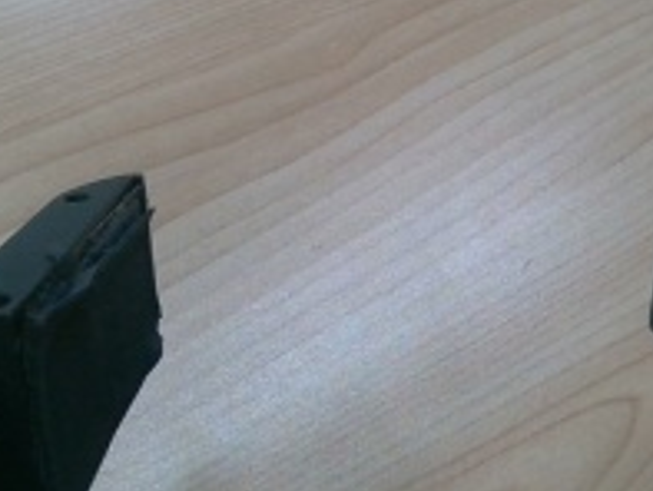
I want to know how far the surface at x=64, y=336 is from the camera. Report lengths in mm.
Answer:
Approximately 79 mm.
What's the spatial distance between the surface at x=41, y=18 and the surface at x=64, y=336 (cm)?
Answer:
I'd say 15.9 cm.
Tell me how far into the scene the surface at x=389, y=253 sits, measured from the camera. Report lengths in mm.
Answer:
The camera is 182 mm from the surface at x=389, y=253.
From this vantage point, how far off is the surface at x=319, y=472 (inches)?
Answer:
Roughly 6.1 in from the viewpoint.
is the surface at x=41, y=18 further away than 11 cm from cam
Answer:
Yes
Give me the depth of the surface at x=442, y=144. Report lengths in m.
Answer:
The surface at x=442, y=144 sits about 0.202 m away.
